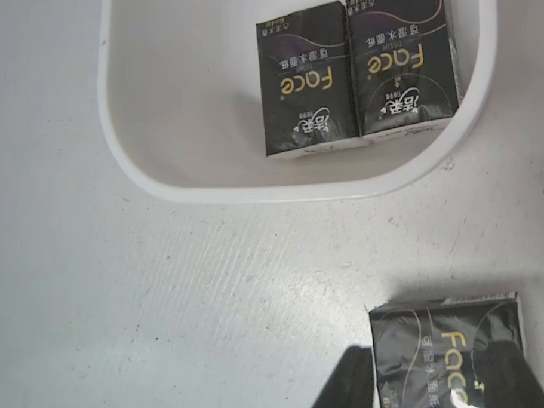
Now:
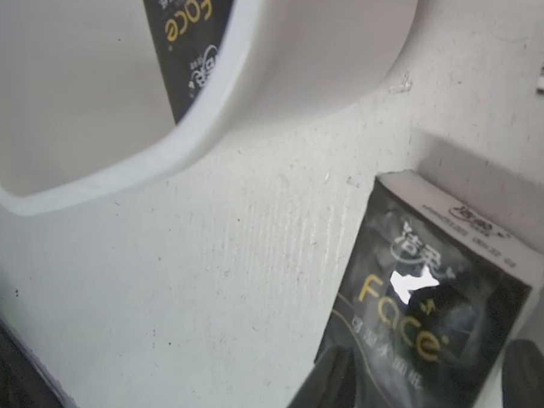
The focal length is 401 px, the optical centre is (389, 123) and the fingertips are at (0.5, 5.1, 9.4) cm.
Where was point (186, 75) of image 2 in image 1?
[292, 121]
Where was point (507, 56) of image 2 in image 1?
[520, 165]
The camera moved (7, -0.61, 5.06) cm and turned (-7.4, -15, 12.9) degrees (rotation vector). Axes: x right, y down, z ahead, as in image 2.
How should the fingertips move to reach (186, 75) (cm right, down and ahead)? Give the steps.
Same point in image 1: (292, 121)
Lens distortion: small
With the camera's turn undone = (292, 121) rotated by (7.4, 15, -12.9) degrees = (394, 79)
Parallax in x = 394 - 186 = 208 px
Pixels from centre = 394 - 389 = 5 px
Depth = (focal length × move right - pixels from centre × move ahead) / parallax = (401 × 7 - 5 × 5.06) / 208 = (2807 - 25.3) / 208 = 2781.7 / 208 = 13.4 cm
Right of the camera = (x - centre x) × depth / focal length = (186 - 389) × 13.4 / 401 = -6.8 cm
Down from the camera = (y - centre y) × depth / focal length = (75 - 123) × 13.4 / 401 = -1.6 cm
Offset = (right, down, depth) - fingertips = (-6.8, -1.6, 13.4) - (0.5, 5.1, 9.4) = (-7.3, -6.7, 4.0) cm
Is that point where the fingertips would close? no
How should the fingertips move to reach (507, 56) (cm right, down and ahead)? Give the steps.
Same point in image 1: (520, 165)
Lens distortion: small
With the camera's turn undone = (520, 165) rotated by (7.4, 15, -12.9) degrees = (651, 68)
Parallax in x = 651 - 507 = 144 px
Pixels from centre = 651 - 389 = 262 px
Depth = (focal length × move right - pixels from centre × move ahead) / parallax = (401 × 7 - 262 × 5.06) / 144 = (2807 - 1325.72) / 144 = 1481.28 / 144 = 10.3 cm
Right of the camera = (x - centre x) × depth / focal length = (507 - 389) × 10.3 / 401 = 3.0 cm
Down from the camera = (y - centre y) × depth / focal length = (56 - 123) × 10.3 / 401 = -1.7 cm
Offset = (right, down, depth) - fingertips = (3.0, -1.7, 10.3) - (0.5, 5.1, 9.4) = (2.5, -6.8, 0.9) cm
Is that point where the fingertips would close? no
